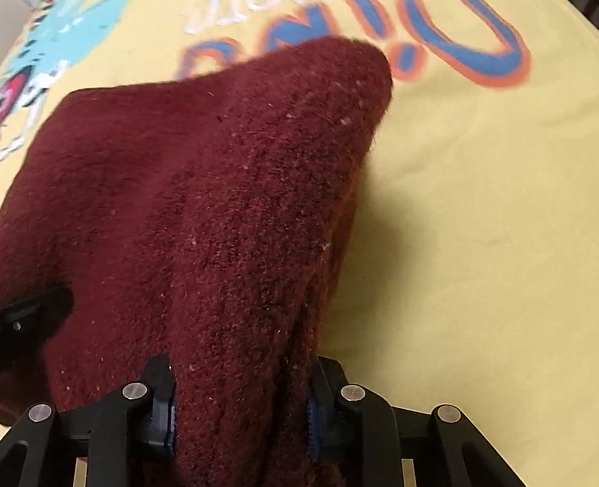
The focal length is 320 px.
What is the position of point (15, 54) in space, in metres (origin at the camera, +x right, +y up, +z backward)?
(-0.868, 0.625, -0.595)

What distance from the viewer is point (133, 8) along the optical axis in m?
0.404

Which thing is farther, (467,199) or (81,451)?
(467,199)

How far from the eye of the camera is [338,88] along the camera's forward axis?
111mm

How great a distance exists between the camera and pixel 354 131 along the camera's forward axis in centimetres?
11.0

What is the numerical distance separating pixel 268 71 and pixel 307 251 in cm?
8.1

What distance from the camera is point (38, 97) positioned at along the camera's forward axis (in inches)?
15.42

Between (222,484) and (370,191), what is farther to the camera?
(370,191)

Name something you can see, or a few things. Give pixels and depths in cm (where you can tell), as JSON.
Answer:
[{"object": "yellow sheet", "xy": [488, 253], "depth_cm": 18.1}, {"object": "garment", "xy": [201, 212]}]

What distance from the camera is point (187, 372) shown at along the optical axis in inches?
2.89

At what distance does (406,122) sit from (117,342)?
225 mm

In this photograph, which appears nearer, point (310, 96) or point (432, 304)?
point (310, 96)

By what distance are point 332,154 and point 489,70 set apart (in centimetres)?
22.6

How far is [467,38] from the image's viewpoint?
231mm

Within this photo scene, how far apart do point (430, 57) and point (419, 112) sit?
2.52 inches

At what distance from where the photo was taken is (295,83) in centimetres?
11.2

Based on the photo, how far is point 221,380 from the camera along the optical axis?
0.071 meters

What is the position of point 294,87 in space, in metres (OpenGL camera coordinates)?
(0.000, 0.058, -0.111)
